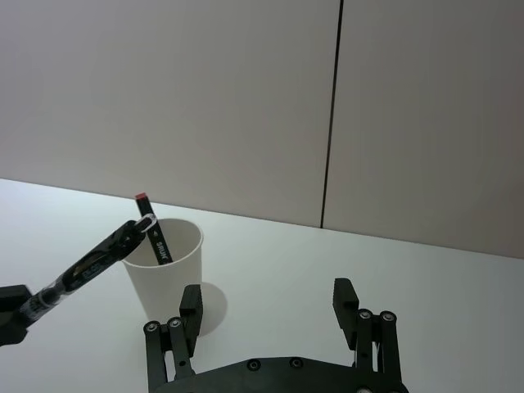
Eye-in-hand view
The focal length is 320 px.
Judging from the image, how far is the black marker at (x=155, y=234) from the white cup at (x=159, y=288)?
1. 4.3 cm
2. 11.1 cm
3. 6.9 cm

3

